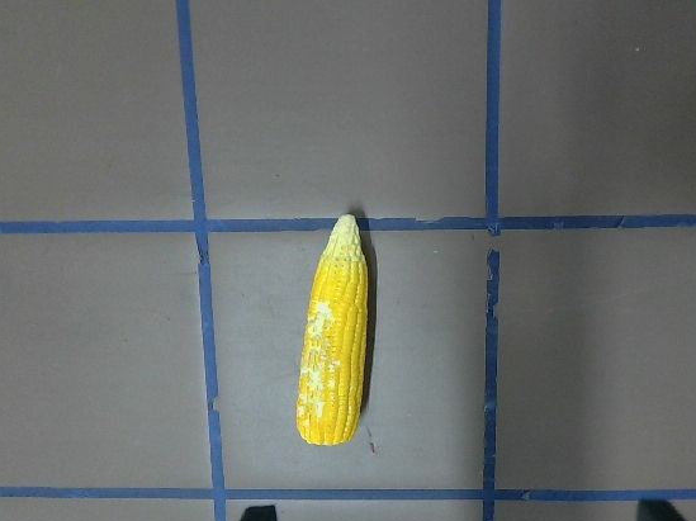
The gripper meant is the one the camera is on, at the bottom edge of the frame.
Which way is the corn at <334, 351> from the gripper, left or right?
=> left
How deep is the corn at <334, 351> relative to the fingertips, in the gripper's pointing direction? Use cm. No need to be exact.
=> 30 centimetres
